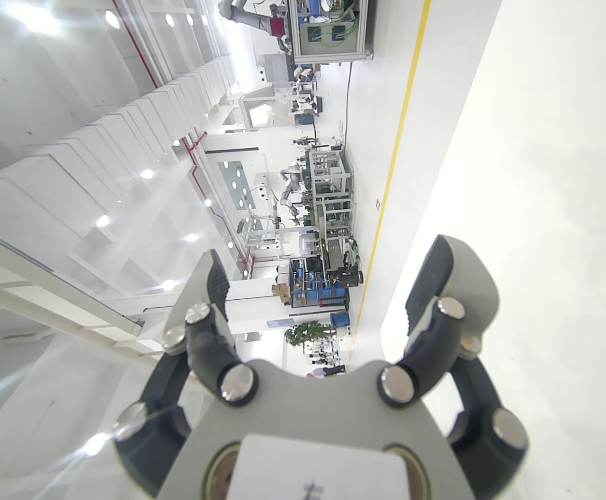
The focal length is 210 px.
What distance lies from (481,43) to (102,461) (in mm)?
7202

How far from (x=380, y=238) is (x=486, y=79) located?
278.8cm

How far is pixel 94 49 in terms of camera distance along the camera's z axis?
10.567 feet

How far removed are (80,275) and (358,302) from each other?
483.9cm

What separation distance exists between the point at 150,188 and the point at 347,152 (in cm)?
400.2

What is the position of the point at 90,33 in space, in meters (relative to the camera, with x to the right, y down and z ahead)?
(-3.496, -3.030, 3.145)

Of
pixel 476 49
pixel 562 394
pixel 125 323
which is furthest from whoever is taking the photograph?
pixel 125 323

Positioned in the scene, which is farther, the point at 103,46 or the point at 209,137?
the point at 209,137

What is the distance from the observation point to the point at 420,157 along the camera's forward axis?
1746 millimetres

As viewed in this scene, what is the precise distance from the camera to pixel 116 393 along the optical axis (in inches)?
168.31

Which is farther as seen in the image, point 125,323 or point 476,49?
point 125,323

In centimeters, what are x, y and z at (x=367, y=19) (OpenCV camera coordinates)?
(54.3, -250.8, 247.0)

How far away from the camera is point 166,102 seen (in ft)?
12.369

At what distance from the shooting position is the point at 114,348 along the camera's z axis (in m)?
4.389

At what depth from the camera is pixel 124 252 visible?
360.4 centimetres

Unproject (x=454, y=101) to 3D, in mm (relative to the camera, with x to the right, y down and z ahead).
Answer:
(823, -820, 1302)

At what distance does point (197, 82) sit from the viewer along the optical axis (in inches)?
178.35

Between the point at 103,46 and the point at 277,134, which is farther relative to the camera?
the point at 277,134

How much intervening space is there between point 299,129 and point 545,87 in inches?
251.00

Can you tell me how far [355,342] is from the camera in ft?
17.369

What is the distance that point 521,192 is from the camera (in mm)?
231

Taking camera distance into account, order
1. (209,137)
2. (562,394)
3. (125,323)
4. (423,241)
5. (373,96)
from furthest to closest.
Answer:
(209,137) > (125,323) > (373,96) > (423,241) > (562,394)

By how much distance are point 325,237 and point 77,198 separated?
3.848m
